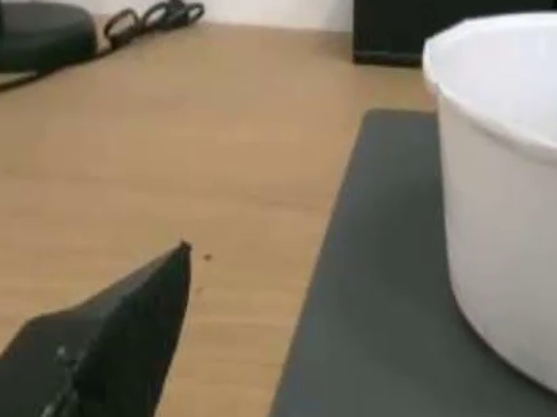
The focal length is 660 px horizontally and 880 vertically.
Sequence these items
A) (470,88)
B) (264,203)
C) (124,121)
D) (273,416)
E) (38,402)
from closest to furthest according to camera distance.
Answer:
1. (38,402)
2. (273,416)
3. (470,88)
4. (264,203)
5. (124,121)

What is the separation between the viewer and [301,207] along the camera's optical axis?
0.44 meters

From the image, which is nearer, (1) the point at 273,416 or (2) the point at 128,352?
(2) the point at 128,352

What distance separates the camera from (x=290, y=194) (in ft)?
1.50

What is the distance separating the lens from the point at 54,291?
37.5 centimetres

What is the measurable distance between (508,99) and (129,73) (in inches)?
16.25

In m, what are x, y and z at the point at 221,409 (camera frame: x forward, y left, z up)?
(0.291, 0.024, -0.066)

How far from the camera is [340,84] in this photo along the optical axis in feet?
2.13

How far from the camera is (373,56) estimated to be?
2.277 ft

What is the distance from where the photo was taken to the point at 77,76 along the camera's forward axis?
677mm

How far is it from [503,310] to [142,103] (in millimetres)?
410

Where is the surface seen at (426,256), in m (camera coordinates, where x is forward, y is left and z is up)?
(0.378, -0.087, -0.021)

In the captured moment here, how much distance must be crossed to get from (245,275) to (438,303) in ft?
0.36

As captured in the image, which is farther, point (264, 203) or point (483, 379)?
point (264, 203)

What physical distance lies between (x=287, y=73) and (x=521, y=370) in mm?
436

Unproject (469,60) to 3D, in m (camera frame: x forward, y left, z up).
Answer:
(0.368, -0.109, 0.064)

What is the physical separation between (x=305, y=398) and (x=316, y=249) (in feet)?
0.38

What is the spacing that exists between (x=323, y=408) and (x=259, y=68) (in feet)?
1.47

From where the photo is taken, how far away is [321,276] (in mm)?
367

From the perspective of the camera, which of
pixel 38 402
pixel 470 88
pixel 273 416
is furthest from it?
pixel 470 88

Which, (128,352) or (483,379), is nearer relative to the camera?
(128,352)

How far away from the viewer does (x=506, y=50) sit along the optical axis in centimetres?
38.5

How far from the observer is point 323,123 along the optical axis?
1.844 ft
